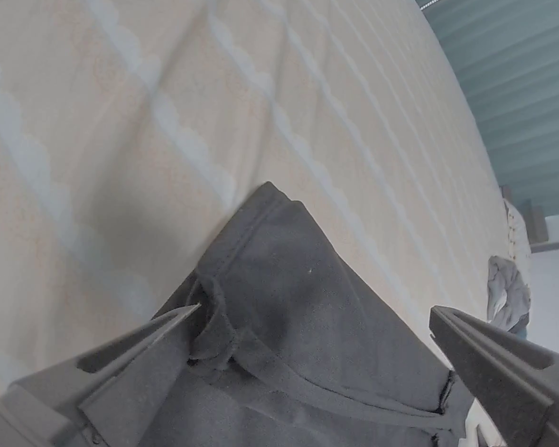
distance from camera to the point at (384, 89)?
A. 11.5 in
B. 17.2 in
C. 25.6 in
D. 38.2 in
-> A.
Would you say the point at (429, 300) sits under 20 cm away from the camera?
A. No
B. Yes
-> A.
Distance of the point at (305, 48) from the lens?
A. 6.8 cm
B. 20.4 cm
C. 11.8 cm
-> B.
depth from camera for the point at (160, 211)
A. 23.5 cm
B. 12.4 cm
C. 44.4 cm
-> B.
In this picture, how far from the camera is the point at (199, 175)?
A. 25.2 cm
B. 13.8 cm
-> B.
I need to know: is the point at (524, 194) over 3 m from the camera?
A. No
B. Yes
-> A.
